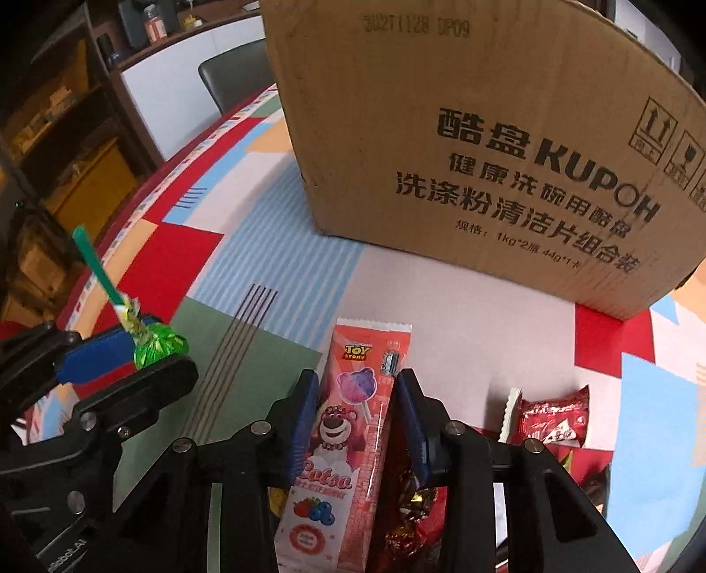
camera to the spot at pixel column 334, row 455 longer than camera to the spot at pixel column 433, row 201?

No

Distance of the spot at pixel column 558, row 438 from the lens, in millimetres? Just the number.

89

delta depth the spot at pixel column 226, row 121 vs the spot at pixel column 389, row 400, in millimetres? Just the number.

198

